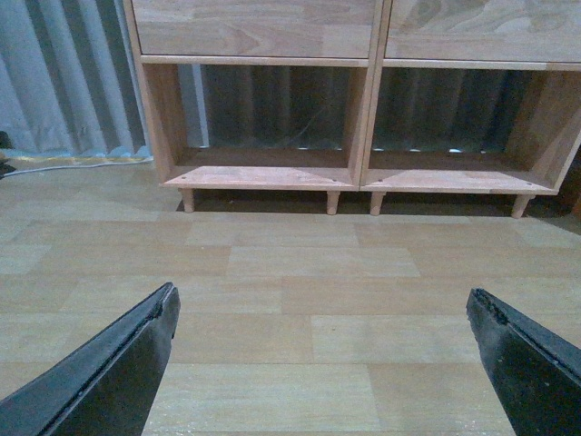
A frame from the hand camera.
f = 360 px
Which of the spot at pixel column 400, row 34 and the spot at pixel column 514, row 251 is the camera farther from? The spot at pixel column 514, row 251
Where along the depth axis is the spot at pixel column 223, row 42, counting from the camera (inches)? A rough figure will do. About 34 in
Camera-to-spot at pixel column 410, row 403 range (inches)? A rough figure will do. About 25 in
In three-dimensional space, how far apart are the spot at pixel column 179, row 47 and the spot at pixel column 400, row 34 (inches)? A rough figure will do. About 21 in
I need to know which is nearer the camera, the spot at pixel column 372, row 88 or the spot at pixel column 423, row 348. The spot at pixel column 423, row 348
How far does the spot at pixel column 423, row 348 sit from the spot at pixel column 372, row 88 (inches)? A rough figure will do. About 25 in
